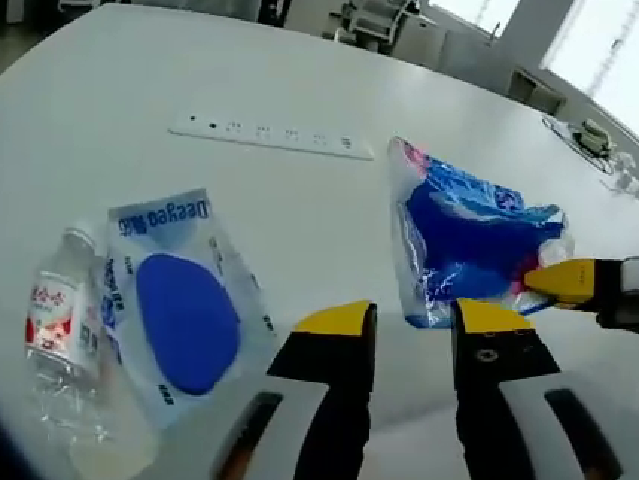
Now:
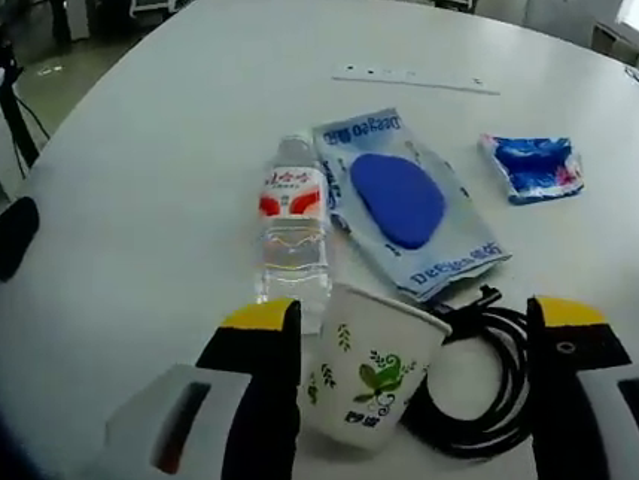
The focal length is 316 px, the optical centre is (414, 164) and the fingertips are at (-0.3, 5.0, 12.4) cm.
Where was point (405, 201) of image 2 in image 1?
[192, 328]
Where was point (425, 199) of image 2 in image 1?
[217, 326]
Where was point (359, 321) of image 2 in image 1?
out of view
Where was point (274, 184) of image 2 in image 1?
[34, 300]
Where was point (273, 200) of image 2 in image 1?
[30, 321]
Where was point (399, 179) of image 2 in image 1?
[190, 295]
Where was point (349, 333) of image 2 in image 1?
out of view
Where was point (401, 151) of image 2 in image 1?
[201, 253]
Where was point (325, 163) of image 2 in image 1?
[110, 262]
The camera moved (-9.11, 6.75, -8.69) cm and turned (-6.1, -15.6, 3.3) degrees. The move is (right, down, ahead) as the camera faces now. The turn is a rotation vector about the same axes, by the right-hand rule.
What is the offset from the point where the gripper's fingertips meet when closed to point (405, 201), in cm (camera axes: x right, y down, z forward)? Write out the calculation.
Match in image 1: (192, 328)
Lens distortion: too large to triangulate
Depth ~ 28.4 cm
Right of the camera = (x - centre x) * depth / focal length = (405 - 414) * 28.4 / 316 = -0.8 cm
Down from the camera = (y - centre y) * depth / focal length = (201 - 164) * 28.4 / 316 = 3.3 cm
From the fingertips = (right, down, depth) - fingertips = (-0.8, 3.3, 28.4) - (-0.3, 5.0, 12.4) = (-0.5, -1.7, 16.0) cm
Would the fingertips close on that exact spot? no
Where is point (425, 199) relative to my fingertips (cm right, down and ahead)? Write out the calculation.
Match in image 1: (217, 326)
Lens distortion: too large to triangulate
Depth ~ 29.2 cm
Right of the camera = (x - centre x) * depth / focal length = (425 - 414) * 29.2 / 316 = 1.0 cm
Down from the camera = (y - centre y) * depth / focal length = (199 - 164) * 29.2 / 316 = 3.2 cm
From the fingertips = (right, down, depth) - fingertips = (1.0, 3.2, 29.2) - (-0.3, 5.0, 12.4) = (1.3, -1.8, 16.8) cm
Would the fingertips close on that exact spot? no
